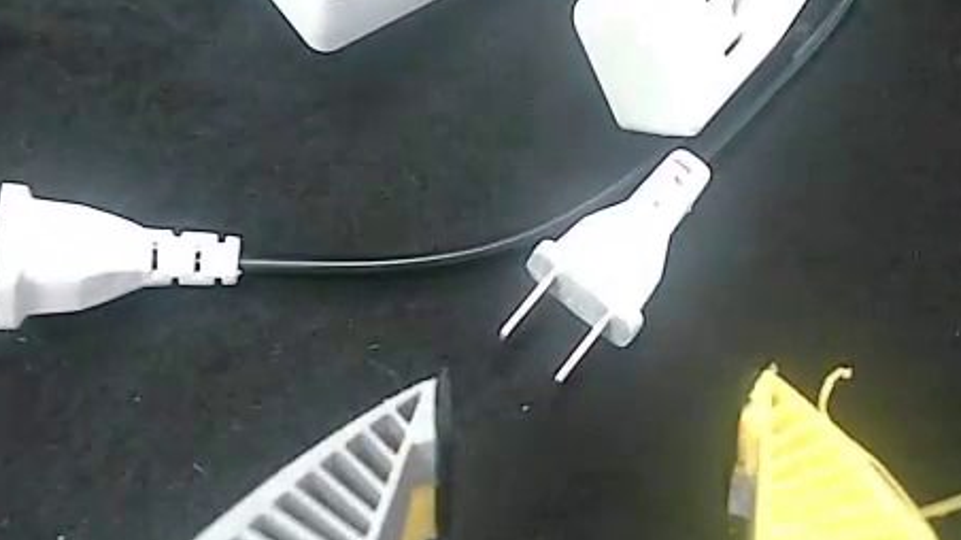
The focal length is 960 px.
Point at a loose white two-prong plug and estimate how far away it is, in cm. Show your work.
Pixel: (600, 268)
Endpoints: (559, 236), (660, 282)
Span in the image = sqrt((660 - 559)^2 + (282 - 236)^2) = 111 px
True span: about 2.1 cm
Depth = focal length * true span / span in the image = 960 * 2.1 / 111 = 18.2 cm
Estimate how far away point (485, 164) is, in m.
0.192
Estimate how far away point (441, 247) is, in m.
0.185
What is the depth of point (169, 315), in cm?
17.3
